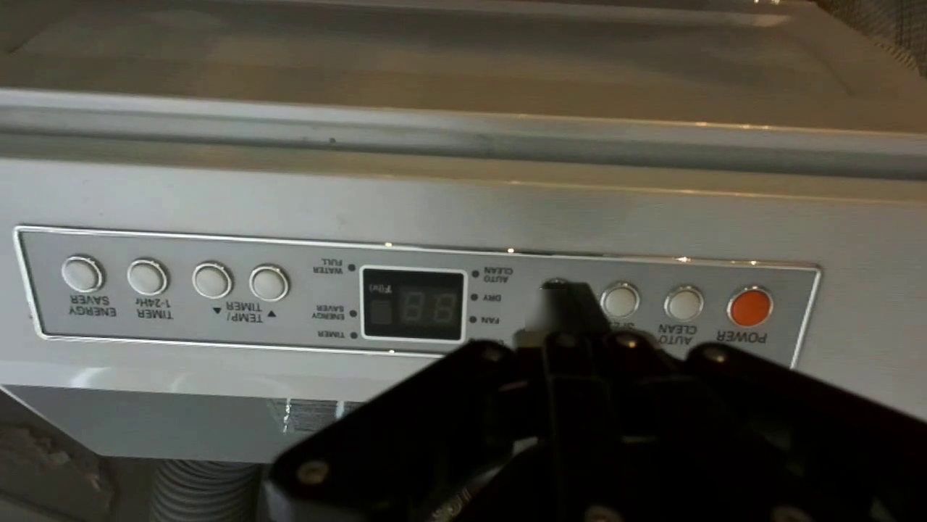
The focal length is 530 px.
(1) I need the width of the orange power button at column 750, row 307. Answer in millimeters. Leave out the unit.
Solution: 17
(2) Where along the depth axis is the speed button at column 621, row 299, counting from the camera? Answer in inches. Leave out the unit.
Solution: 8.4
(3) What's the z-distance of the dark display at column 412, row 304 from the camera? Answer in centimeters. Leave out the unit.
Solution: 21.4
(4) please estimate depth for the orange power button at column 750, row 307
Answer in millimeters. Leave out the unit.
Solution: 212
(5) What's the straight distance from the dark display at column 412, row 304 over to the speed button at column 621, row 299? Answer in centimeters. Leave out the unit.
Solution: 8.4
